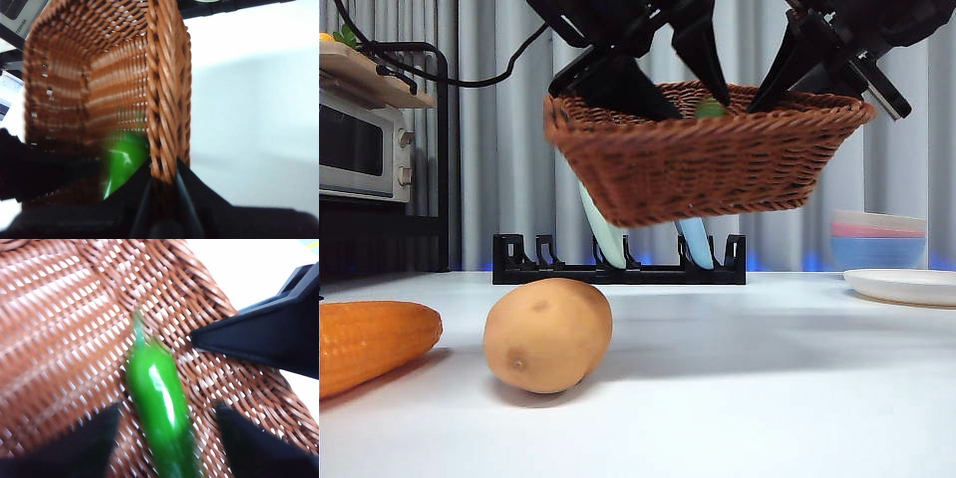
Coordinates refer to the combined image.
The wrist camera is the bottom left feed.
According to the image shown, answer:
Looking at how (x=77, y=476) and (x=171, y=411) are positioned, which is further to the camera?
(x=171, y=411)

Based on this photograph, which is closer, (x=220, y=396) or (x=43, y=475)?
(x=43, y=475)

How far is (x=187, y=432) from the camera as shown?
0.144 metres

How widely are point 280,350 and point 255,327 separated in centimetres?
1.7

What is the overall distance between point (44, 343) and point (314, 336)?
138 mm

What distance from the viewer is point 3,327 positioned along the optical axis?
0.464 feet

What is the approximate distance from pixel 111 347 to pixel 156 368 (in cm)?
3.4

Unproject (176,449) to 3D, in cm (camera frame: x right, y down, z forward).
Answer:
(0.9, 4.8, 13.7)

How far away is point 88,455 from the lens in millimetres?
91

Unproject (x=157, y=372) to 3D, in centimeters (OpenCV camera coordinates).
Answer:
(-0.1, 0.8, 14.4)

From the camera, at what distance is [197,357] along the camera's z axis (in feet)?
0.577

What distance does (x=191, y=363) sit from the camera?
176mm

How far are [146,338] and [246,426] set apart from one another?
0.314 feet

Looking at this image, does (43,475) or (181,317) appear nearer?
(43,475)

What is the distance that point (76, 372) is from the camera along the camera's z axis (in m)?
0.147

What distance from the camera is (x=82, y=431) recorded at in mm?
97

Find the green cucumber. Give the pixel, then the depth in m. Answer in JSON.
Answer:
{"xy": [158, 402], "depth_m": 0.141}

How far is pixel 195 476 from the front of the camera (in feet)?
0.449
